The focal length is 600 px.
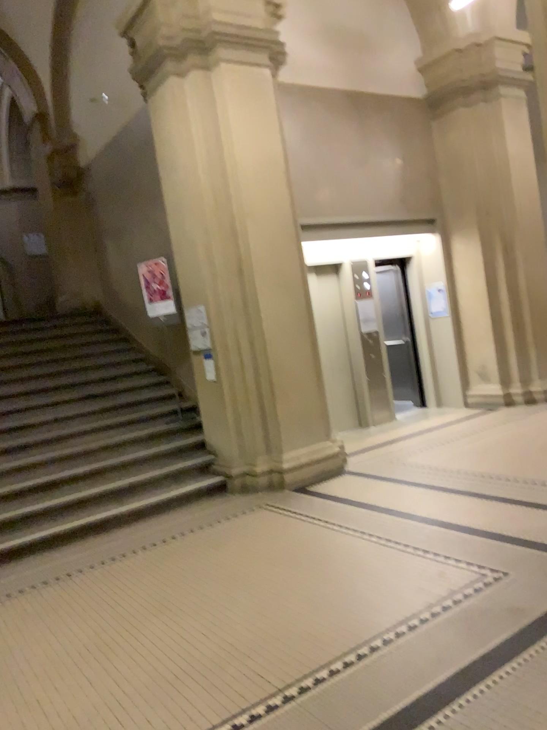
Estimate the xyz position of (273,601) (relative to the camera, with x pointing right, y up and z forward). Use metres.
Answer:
(0.01, -1.34, 3.30)

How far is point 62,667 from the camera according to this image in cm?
296

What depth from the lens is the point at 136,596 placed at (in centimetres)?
368

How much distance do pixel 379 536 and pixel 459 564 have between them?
0.73 m

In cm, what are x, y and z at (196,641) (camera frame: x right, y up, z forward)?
(-38, -141, 300)

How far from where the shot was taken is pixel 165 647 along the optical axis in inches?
118

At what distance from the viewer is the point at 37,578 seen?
4.23 meters

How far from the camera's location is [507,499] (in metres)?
4.41

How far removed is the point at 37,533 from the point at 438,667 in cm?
342

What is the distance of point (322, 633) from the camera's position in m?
2.89

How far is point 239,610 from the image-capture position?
10.7 ft

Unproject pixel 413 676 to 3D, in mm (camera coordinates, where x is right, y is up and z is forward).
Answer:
(572, -1292, 2453)

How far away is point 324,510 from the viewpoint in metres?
4.80

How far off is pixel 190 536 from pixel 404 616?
2.12 metres

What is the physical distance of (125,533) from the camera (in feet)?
16.1
